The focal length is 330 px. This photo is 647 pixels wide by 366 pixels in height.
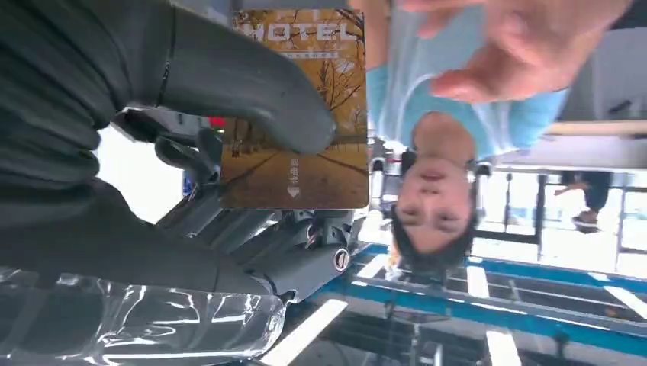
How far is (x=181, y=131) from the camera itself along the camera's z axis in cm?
130.6

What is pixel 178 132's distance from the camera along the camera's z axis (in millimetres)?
1289
